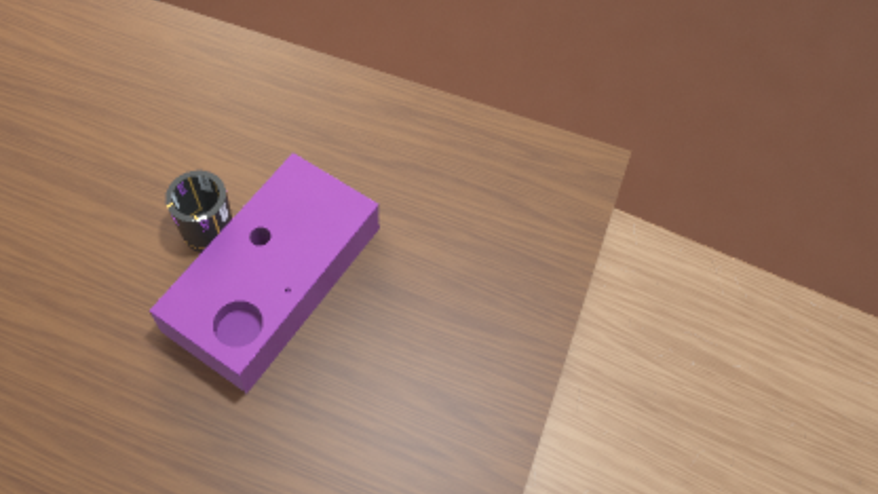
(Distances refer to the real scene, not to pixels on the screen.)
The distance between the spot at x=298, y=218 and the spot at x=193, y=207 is 9.1cm.
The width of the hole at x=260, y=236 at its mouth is 1.6cm.
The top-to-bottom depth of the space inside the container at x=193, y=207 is 4.9cm.
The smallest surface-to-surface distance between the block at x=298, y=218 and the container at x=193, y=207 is 0.6cm.
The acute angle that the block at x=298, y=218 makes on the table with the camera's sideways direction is 57 degrees.
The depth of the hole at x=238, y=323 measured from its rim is 1.5cm.
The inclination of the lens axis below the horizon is 62 degrees.
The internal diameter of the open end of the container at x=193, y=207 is 3.4cm.
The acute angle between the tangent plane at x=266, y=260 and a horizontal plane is 0 degrees.
